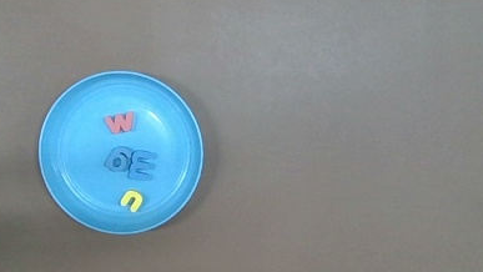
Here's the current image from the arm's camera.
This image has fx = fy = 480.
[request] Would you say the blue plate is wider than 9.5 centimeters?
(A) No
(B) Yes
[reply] B
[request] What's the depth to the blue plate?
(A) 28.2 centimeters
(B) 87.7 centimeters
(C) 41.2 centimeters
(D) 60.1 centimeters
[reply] D
